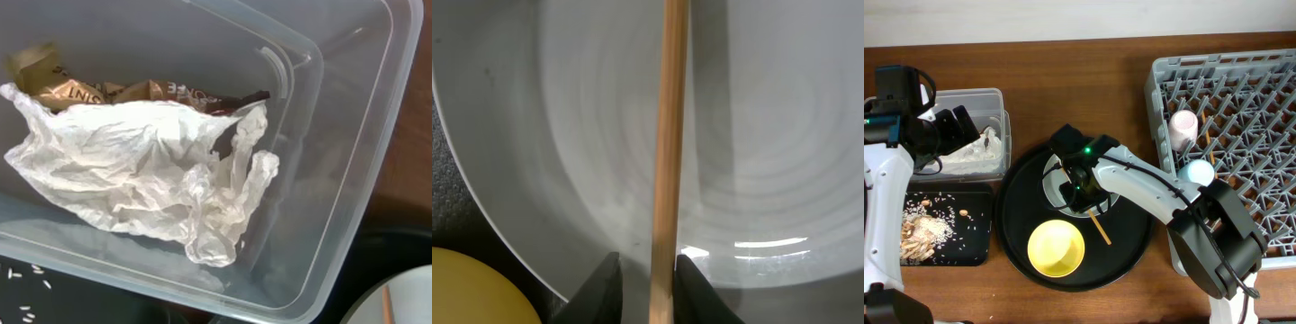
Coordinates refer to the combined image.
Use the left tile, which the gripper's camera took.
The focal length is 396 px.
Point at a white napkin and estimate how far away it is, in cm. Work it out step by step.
Pixel: (147, 173)
Endpoints: (13, 168), (267, 185)
Size in the image = sqrt((267 - 13)**2 + (185 - 168)**2) = 255 px
True size ~ 15.8 cm
Depth = focal length * true size / size in the image = 396 * 15.8 / 255 = 24.5 cm
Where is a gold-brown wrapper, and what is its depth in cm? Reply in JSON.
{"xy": [110, 91], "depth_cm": 23.8}
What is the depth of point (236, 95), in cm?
28.3
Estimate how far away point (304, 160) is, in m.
0.27
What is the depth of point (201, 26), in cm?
27.2
